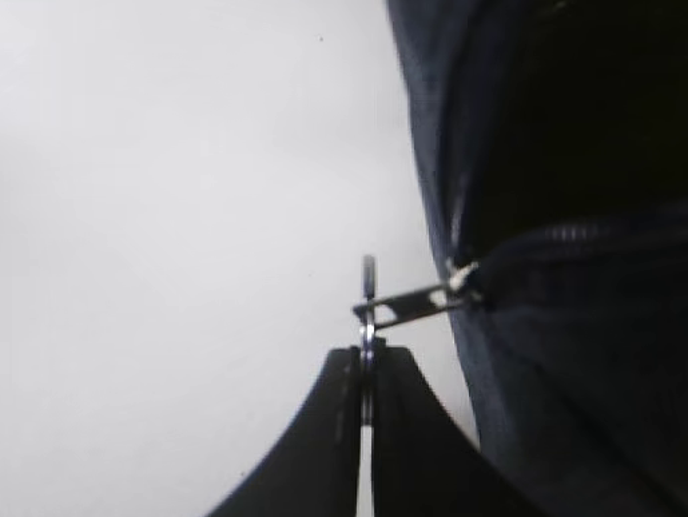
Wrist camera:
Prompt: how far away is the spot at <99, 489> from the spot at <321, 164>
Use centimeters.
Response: 12.4 centimeters

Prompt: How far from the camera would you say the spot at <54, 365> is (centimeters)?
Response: 21.1 centimeters

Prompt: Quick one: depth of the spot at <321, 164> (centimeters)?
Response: 23.4 centimeters

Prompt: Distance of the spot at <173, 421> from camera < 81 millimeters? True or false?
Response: false

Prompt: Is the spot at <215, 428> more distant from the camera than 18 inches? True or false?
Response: false

